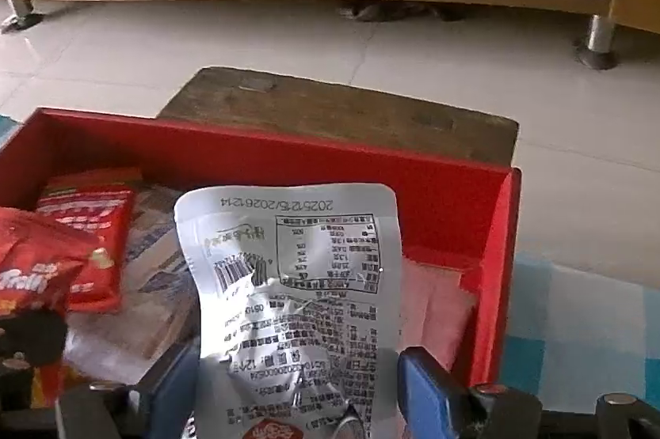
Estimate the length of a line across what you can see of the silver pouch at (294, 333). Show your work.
Actual size ≈ 5.0 cm
Edges: (200, 343), (402, 323)
Size in the image = √((402 - 200)² + (343 - 323)²) = 203 px
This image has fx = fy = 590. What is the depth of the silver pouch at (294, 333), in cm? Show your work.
Distance = focal length × actual size / size in the image = 590 × 5.0 / 203 = 14.5 cm
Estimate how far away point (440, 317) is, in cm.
27.1
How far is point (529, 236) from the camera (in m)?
0.635
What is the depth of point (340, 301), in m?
0.143
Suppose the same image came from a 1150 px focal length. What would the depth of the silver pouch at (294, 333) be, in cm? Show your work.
Distance = focal length × actual size / size in the image = 1150 × 5.0 / 203 = 28.3 cm
